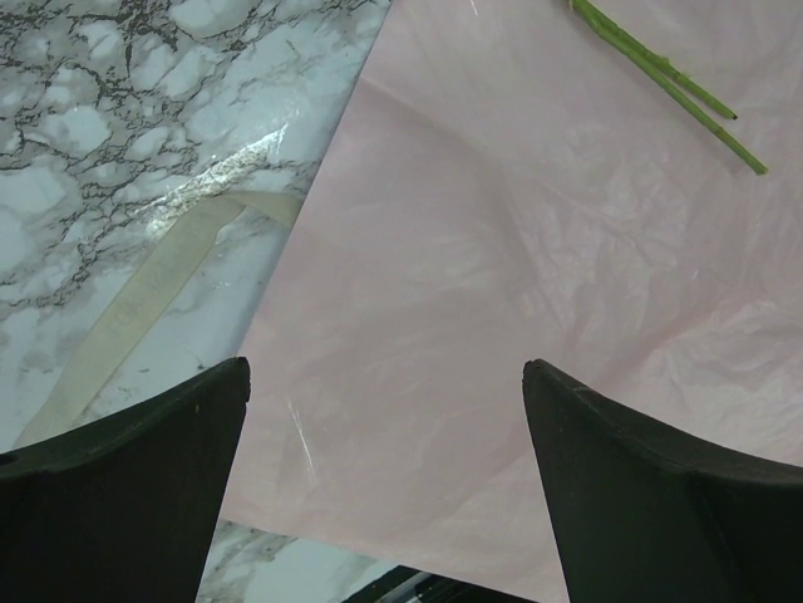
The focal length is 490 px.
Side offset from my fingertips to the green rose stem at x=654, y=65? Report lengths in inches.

Right by 6.1in

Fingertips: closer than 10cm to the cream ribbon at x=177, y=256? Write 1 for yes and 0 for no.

0

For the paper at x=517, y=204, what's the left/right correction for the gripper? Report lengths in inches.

Right by 3.0in

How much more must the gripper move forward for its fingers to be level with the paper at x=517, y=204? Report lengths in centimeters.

Approx. 16.2cm

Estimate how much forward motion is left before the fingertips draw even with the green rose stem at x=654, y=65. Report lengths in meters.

Approx. 0.212m

